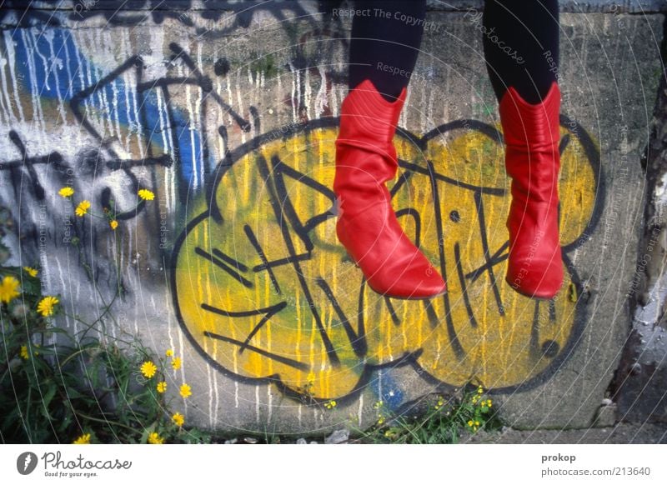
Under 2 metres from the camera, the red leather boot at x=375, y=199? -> yep
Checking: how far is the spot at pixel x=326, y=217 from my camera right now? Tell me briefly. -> Close to 1.41 metres.
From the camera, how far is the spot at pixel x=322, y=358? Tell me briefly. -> Maybe 1.48 metres.
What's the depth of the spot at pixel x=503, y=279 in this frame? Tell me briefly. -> That's 1.48 metres.
